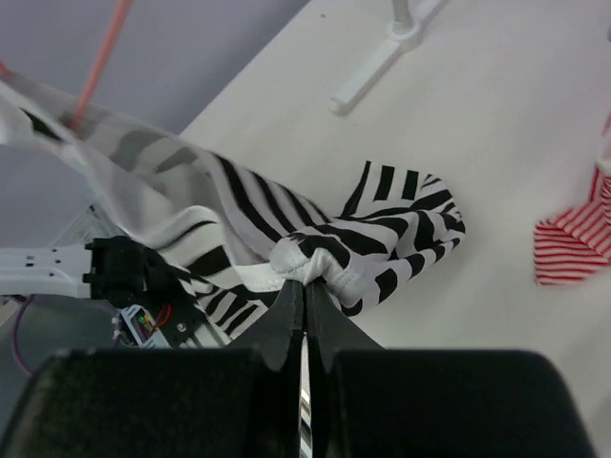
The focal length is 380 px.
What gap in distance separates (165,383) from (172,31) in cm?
79.8

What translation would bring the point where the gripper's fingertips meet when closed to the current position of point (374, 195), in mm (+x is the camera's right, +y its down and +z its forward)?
(98, -75, 402)

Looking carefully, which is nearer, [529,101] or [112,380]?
[112,380]

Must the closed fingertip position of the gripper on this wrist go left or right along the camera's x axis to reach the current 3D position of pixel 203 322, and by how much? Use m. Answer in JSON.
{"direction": "left", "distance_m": 0.162}

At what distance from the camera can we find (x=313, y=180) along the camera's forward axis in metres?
0.604

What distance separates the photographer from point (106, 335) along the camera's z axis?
63.7cm

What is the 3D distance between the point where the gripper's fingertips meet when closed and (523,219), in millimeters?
417

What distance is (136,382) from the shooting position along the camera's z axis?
1.25 inches

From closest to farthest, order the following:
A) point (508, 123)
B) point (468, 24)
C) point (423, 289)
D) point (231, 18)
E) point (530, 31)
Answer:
point (423, 289) → point (508, 123) → point (530, 31) → point (468, 24) → point (231, 18)

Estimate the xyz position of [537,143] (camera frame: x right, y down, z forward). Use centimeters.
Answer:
(30.4, -12.0, 49.4)

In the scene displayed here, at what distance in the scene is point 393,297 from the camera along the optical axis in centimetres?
48.8

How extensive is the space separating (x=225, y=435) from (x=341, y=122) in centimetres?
63.6

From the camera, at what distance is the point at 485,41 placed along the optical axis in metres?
0.585

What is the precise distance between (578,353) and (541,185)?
20.5 centimetres

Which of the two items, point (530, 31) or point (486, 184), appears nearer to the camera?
point (486, 184)

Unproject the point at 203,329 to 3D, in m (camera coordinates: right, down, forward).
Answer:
(-0.163, 0.149, 0.575)

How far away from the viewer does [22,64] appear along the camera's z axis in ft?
1.894

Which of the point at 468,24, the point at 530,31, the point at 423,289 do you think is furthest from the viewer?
the point at 468,24

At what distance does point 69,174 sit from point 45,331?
0.303 m

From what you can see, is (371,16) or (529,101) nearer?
(529,101)

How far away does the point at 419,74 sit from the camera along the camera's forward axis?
1.991 feet

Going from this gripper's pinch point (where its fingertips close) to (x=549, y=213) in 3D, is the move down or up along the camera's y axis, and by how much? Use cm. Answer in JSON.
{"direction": "up", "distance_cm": 4.4}

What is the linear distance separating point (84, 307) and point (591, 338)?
30.38 inches

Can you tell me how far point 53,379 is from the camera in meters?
0.032

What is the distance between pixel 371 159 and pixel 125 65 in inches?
18.84

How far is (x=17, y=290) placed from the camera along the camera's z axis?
46.9 centimetres

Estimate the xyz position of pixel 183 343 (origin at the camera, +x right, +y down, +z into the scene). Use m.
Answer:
(-0.194, 0.170, 0.576)
